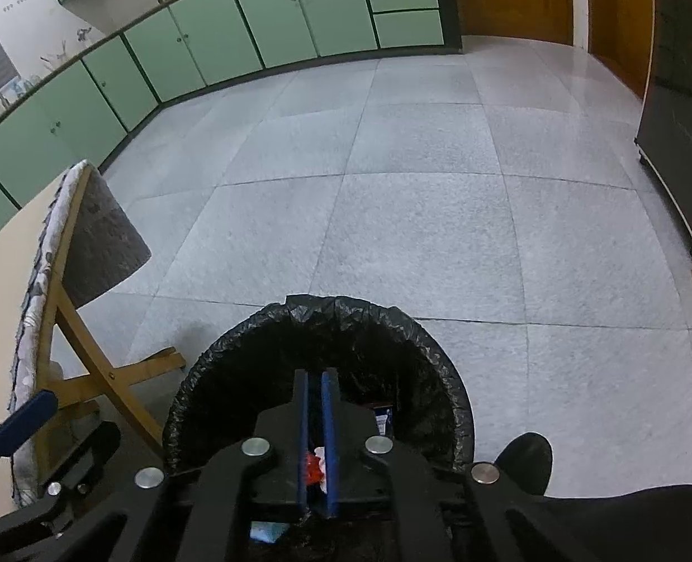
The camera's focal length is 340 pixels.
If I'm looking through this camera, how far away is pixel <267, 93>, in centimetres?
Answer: Depth: 166.3 cm.
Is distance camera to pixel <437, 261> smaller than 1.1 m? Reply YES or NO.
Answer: YES
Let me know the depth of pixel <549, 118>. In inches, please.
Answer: 41.5 in from the camera.
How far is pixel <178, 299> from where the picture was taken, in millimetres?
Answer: Close to 874 mm.
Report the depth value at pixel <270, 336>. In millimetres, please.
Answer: Its depth is about 407 mm.
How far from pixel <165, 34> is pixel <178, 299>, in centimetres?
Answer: About 195.1 cm.
